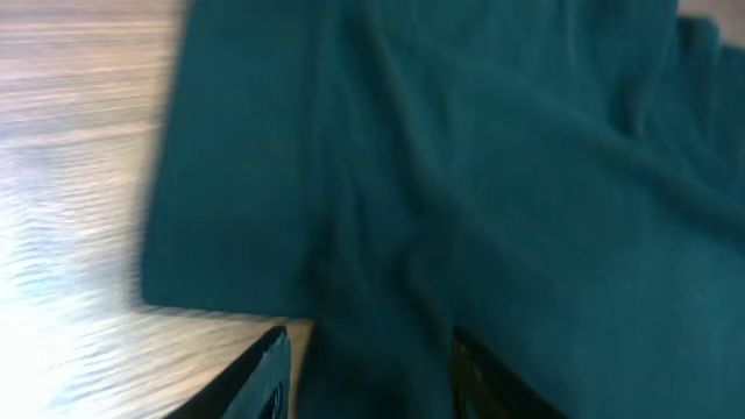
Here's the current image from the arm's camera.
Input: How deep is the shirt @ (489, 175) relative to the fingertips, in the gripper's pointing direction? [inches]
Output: 4.1 in
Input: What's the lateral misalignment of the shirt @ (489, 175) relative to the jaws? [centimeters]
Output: 5.7 cm to the right
